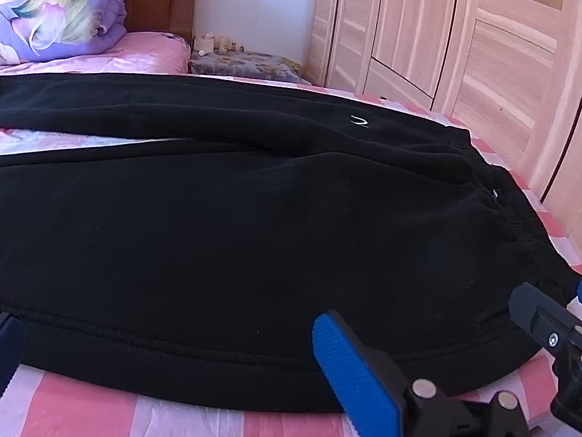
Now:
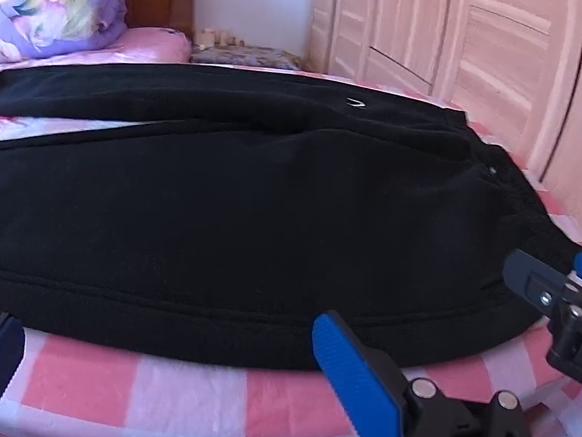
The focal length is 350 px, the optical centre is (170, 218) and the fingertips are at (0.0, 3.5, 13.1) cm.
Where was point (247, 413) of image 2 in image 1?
out of view
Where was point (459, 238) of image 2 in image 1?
[458, 270]
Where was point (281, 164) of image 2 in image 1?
[280, 191]
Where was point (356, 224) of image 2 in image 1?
[356, 257]
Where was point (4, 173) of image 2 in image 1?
out of view
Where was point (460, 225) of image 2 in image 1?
[460, 256]
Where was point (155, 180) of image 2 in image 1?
[152, 206]
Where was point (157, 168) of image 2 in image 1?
[155, 193]
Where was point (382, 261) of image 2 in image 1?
[381, 296]
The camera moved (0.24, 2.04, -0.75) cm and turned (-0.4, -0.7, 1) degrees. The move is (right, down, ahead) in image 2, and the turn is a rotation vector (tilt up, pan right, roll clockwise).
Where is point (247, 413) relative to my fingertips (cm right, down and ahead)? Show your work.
Same point in image 1: out of view, so can't triangulate
Estimated depth ~ 14.9 cm
Right of the camera ~ 3.7 cm
Down from the camera ~ 9.5 cm
From the fingertips = (right, down, depth) - fingertips = (3.7, 9.5, 14.9) - (0.0, 3.5, 13.1) = (3.7, 6.0, 1.8) cm
Would closing now pinch that exact spot? no
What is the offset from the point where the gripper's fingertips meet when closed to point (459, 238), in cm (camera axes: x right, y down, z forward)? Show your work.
Same point in image 1: (458, 270)
Lens distortion: too large to triangulate
Estimated depth ~ 20.5 cm
Right of the camera ~ 22.7 cm
Down from the camera ~ 1.6 cm
From the fingertips = (right, down, depth) - fingertips = (22.7, 1.6, 20.5) - (0.0, 3.5, 13.1) = (22.7, -1.9, 7.4) cm
Would closing now pinch that exact spot? no
